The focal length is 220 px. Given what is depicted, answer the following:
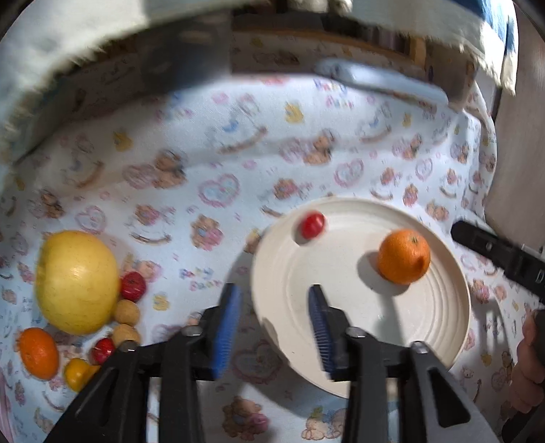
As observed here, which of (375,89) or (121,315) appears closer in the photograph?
(121,315)

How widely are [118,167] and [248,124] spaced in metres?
0.107

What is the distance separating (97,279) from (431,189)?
389mm

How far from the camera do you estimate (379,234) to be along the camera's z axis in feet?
0.696

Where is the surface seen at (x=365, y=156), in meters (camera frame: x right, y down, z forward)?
(0.097, -0.069, 0.209)

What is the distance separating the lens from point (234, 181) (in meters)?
0.187

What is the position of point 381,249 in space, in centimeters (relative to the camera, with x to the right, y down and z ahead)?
(9.3, 2.3, 17.1)

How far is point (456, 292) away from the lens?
143 millimetres

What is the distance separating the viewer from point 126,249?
185 mm

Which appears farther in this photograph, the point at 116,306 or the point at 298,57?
the point at 298,57

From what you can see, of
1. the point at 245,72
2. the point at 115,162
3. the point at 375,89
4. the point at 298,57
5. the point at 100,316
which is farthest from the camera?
the point at 298,57

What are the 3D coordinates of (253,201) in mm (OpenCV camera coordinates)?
(-18, -18, 207)

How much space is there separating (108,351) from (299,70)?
1.042 ft

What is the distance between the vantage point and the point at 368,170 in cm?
22.3

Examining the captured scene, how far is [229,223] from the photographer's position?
8.22 inches

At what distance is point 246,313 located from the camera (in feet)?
0.526

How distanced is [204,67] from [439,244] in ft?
0.876

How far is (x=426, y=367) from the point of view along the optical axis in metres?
0.048

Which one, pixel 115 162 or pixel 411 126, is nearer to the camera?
pixel 115 162

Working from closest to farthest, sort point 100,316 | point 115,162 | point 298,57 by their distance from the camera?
point 100,316
point 115,162
point 298,57

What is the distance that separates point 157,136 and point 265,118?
0.265ft

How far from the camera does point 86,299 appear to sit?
0.103 m

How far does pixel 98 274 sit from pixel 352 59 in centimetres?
38.0
